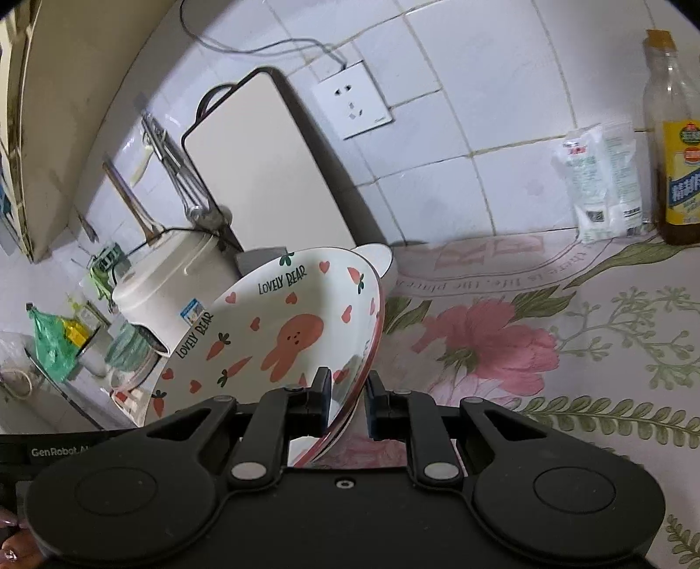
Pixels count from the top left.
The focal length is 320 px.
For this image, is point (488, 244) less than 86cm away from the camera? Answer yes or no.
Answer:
Yes
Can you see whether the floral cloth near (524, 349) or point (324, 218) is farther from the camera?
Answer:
Point (324, 218)
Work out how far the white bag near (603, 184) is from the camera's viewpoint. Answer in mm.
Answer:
About 269mm
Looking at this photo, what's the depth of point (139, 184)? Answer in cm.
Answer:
About 70.7cm
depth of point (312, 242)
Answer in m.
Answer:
About 0.541m
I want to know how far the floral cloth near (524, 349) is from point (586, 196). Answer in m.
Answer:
About 0.201m
